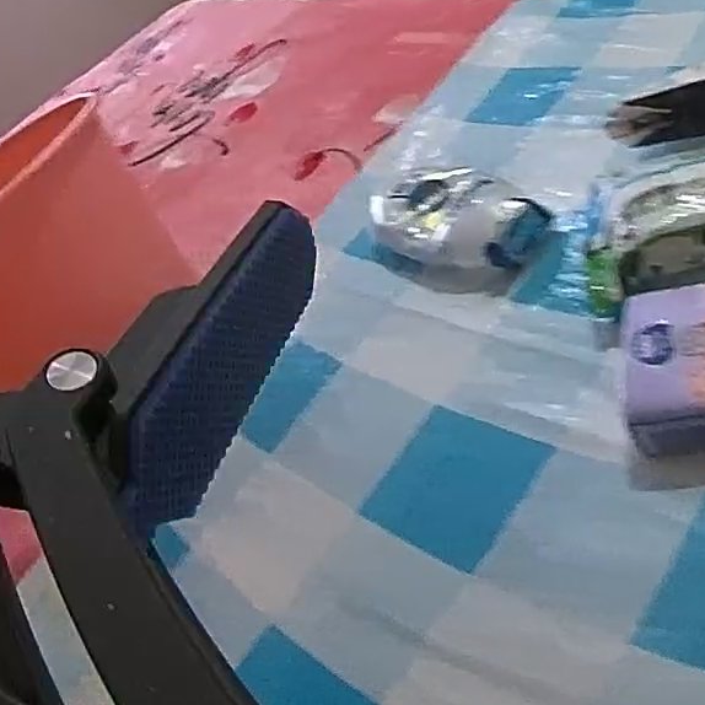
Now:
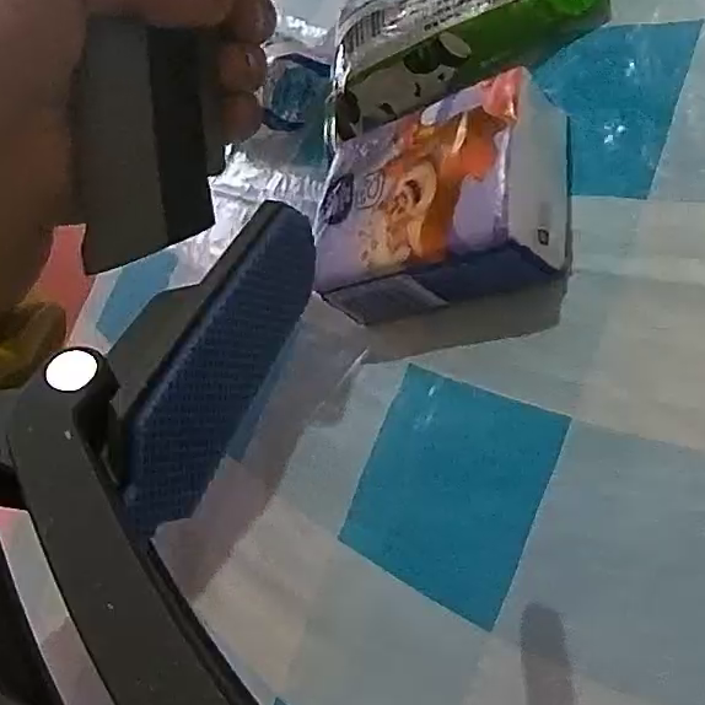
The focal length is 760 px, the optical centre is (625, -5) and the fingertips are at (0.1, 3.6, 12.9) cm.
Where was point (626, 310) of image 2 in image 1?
out of view
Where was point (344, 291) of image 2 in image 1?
[662, 424]
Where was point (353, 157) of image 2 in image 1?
[663, 310]
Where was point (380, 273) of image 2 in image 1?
out of view
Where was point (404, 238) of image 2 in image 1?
out of view
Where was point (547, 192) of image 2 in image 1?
out of view
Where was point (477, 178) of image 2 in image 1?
out of view
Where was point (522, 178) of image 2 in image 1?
out of view
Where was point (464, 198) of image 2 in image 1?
out of view
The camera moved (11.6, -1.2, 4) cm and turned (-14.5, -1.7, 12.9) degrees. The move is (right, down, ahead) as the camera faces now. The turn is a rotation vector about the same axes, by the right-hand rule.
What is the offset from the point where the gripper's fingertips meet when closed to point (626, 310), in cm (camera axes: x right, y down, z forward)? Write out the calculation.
In image 1: out of view, so can't triangulate
Estimated depth ~ 16.2 cm
Right of the camera ~ 0.0 cm
Down from the camera ~ 7.1 cm
Offset = (right, down, depth) - fingertips = (0.0, 7.1, 16.2) - (0.1, 3.6, 12.9) = (-0.1, 3.5, 3.3) cm
Between the fingers? no
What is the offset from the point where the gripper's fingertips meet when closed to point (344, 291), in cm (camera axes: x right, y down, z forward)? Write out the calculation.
In image 1: (662, 424)
Lens distortion: too large to triangulate
Estimated depth ~ 18.4 cm
Right of the camera ~ -7.6 cm
Down from the camera ~ 8.0 cm
Offset = (right, down, depth) - fingertips = (-7.6, 8.0, 18.4) - (0.1, 3.6, 12.9) = (-7.7, 4.4, 5.5) cm
Between the fingers? no
